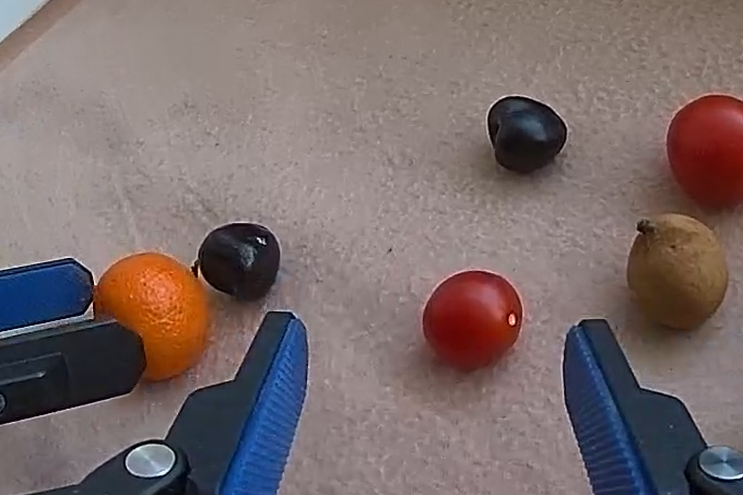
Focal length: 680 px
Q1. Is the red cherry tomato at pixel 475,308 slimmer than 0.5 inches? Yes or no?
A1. no

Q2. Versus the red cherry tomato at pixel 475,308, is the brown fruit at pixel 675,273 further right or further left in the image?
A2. right

